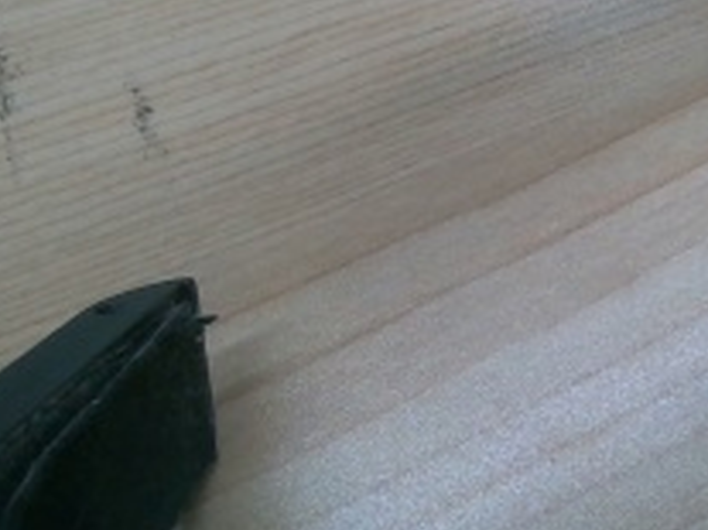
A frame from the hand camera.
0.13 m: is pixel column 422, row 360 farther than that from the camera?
nope
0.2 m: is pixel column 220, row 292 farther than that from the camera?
nope
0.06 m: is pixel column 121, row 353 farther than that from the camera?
yep
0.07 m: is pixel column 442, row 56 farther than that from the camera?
yep
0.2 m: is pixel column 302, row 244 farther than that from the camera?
nope
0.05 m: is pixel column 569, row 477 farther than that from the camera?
yep
